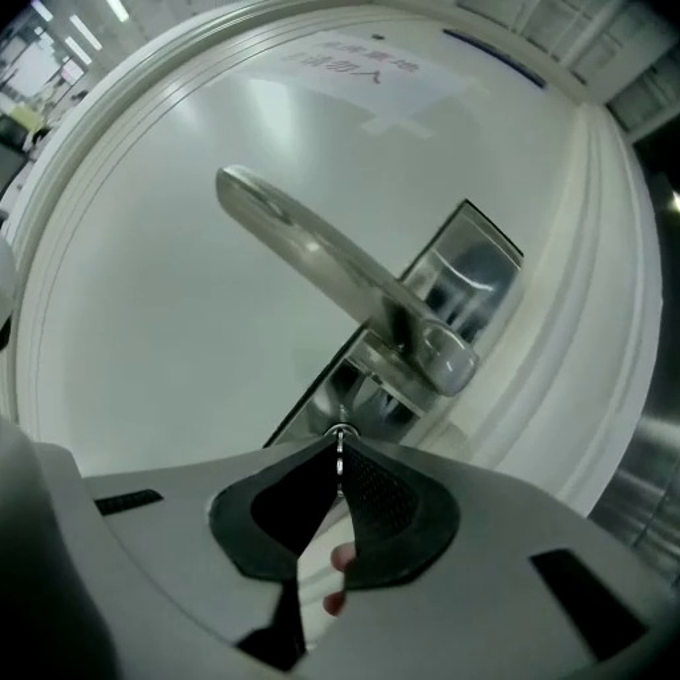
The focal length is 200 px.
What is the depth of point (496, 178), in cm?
12.9
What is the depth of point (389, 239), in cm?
13.2
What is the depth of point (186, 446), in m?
0.133
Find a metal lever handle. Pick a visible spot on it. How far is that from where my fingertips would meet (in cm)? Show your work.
Where the fingertips would meet: pixel (328, 432), depth: about 10.7 cm
Metal lever handle: pixel (310, 245), depth: about 6.5 cm
Forward = object depth - fingertip depth = 6.5 - 10.7 = -4.2 cm
Right of the fingertips: about -0.3 cm
Down from the fingertips: about -8.5 cm
Distance = sqrt(forward^2 + right^2 + down^2) = sqrt((-4.2)^2 + (-0.3)^2 + (-8.5)^2) = 9.5 cm
